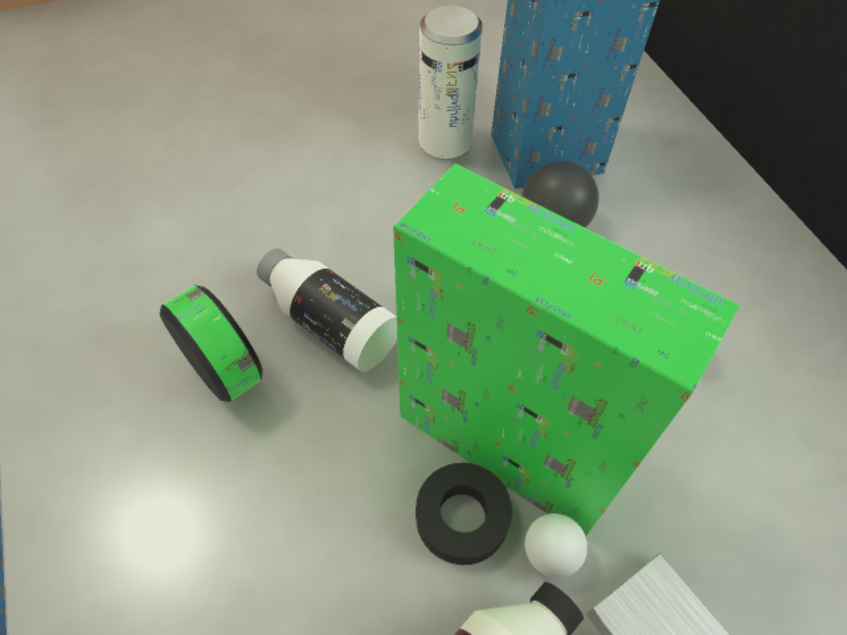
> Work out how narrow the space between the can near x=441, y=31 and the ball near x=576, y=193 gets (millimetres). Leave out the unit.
85
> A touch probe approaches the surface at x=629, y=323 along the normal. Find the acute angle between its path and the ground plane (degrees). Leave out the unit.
90
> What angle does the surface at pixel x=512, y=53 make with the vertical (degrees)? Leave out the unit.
0
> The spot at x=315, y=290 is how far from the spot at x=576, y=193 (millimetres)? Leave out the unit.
229
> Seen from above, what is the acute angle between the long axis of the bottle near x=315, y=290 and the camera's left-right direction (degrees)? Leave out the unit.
40
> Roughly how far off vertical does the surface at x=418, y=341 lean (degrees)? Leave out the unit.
0
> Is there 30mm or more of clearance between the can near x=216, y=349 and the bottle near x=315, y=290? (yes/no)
yes
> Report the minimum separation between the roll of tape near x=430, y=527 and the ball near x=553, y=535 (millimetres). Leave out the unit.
12
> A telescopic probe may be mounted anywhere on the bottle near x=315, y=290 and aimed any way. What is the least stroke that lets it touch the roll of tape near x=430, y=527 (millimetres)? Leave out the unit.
98
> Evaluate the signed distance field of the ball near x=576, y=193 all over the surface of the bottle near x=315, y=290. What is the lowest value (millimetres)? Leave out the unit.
152
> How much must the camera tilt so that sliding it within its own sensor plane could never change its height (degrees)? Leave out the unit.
34
